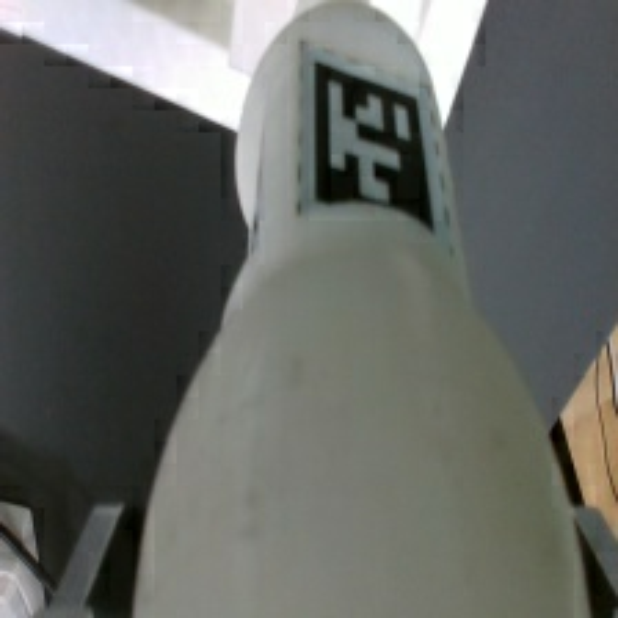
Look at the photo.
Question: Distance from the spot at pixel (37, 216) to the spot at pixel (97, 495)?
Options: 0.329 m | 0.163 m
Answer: 0.163 m

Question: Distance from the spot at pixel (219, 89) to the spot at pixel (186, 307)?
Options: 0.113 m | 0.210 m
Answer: 0.113 m

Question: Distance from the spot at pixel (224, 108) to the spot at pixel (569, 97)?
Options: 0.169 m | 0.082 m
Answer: 0.169 m

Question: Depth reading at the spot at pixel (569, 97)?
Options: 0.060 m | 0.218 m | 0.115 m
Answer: 0.218 m

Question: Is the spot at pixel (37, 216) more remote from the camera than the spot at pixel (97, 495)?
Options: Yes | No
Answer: No

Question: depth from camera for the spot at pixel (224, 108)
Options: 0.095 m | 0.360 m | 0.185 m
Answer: 0.185 m

